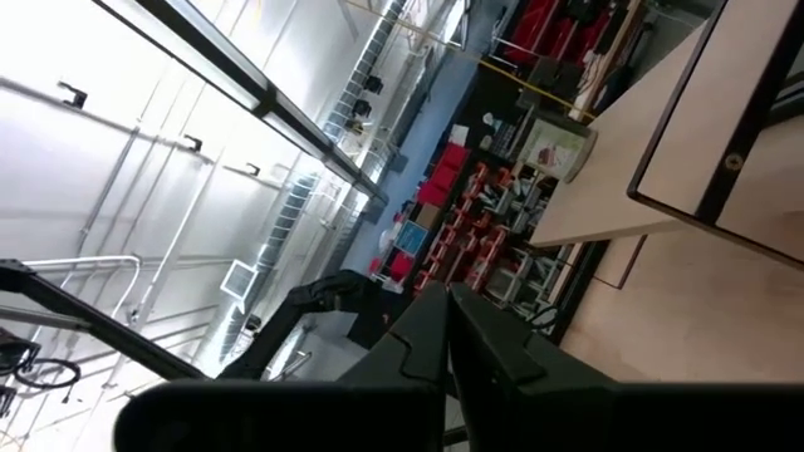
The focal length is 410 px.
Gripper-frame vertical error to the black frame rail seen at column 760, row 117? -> 3.7 cm up
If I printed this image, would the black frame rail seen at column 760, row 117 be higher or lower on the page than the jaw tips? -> higher
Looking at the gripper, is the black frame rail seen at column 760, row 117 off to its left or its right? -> right
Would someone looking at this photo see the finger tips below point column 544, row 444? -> no
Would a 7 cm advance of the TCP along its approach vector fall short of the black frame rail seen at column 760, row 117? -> yes
